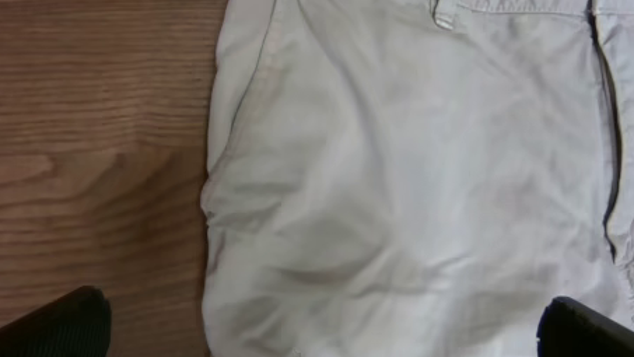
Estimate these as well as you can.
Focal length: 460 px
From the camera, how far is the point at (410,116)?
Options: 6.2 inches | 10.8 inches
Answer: 10.8 inches
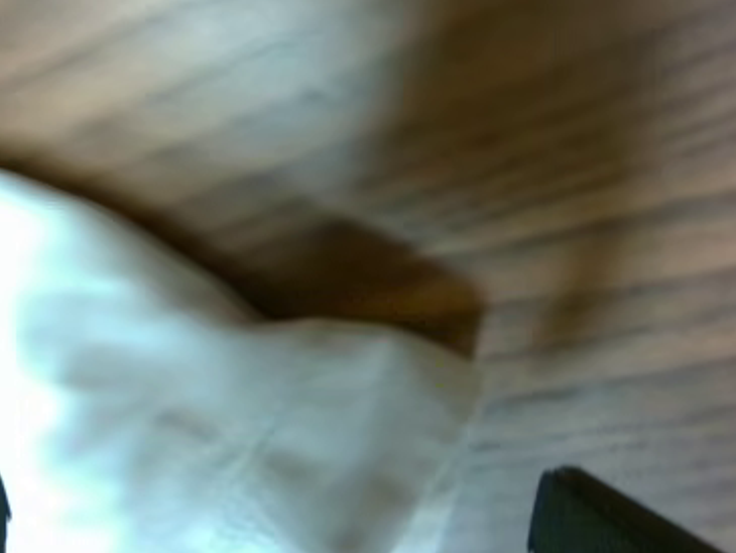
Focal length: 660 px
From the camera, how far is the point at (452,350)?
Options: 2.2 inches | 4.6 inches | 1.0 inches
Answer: 4.6 inches
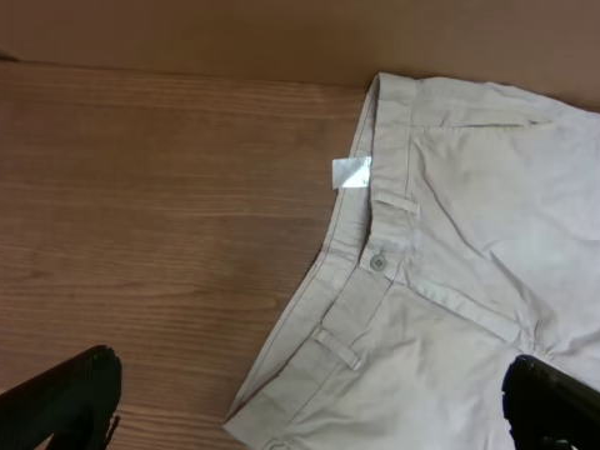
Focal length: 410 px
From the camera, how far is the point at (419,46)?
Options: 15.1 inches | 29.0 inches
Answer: 15.1 inches
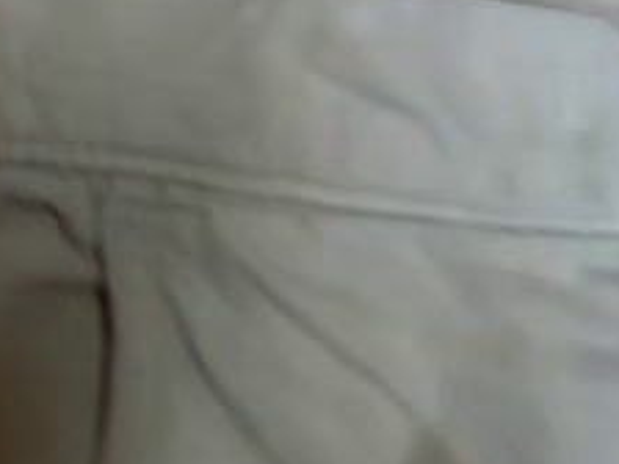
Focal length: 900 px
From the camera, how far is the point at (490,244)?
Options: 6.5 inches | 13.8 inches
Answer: 6.5 inches
